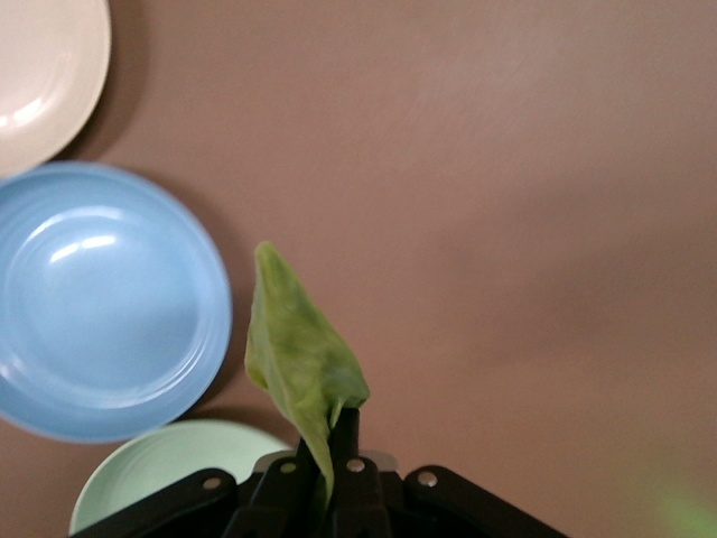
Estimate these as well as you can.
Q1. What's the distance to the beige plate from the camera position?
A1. Roughly 28.4 centimetres.

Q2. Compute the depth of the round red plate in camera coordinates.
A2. I don't see a round red plate.

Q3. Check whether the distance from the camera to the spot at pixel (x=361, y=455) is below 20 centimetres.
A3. yes

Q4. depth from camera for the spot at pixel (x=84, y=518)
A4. 32.1 centimetres or so.

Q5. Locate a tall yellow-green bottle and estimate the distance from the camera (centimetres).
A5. I can't see the tall yellow-green bottle here.

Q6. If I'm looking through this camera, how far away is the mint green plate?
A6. About 33.7 centimetres from the camera.

